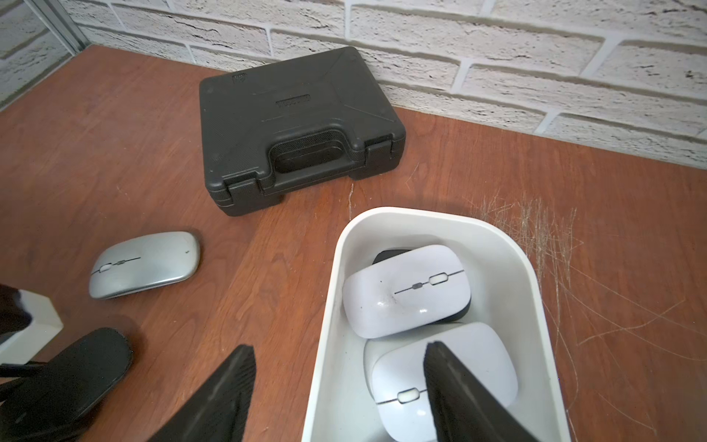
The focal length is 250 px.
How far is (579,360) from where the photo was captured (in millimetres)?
243

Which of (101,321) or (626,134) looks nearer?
(101,321)

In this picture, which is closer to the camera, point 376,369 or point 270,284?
point 376,369

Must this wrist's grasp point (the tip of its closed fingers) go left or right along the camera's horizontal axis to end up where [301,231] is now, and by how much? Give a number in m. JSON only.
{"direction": "left", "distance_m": 0.048}

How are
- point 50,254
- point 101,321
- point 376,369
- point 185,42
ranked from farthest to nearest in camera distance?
point 185,42 > point 50,254 > point 101,321 > point 376,369

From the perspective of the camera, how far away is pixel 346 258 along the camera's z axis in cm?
24.2

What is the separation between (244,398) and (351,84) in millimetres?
345

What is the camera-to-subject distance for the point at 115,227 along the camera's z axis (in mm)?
294

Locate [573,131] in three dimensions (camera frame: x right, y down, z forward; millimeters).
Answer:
(338, -115, 359)

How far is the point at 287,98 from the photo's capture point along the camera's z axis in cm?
31.0

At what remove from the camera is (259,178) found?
10.71 inches

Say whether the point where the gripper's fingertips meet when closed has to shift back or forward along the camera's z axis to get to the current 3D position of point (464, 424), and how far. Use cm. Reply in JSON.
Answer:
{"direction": "back", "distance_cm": 2.2}

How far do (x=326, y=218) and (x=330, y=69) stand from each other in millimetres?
204

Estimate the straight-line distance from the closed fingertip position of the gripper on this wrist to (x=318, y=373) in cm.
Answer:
9.0

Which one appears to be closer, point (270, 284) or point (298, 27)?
point (270, 284)

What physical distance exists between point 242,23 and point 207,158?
0.942 ft

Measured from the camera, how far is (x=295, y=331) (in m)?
0.246

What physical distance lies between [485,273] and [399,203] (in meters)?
0.126

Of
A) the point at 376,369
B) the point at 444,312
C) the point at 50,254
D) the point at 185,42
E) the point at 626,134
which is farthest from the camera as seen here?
the point at 185,42

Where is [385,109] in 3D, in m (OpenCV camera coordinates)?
(0.057, -0.127, 0.316)

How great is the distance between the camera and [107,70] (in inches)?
17.43

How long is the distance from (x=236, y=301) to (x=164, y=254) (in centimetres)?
9.5

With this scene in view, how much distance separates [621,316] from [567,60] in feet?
0.930

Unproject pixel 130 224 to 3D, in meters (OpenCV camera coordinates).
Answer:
(-0.252, 0.008, 0.296)

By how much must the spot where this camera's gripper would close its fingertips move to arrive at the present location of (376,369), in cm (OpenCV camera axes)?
(2.6, 5.7, 9.1)

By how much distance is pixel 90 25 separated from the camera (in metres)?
0.513

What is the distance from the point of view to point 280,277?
272mm
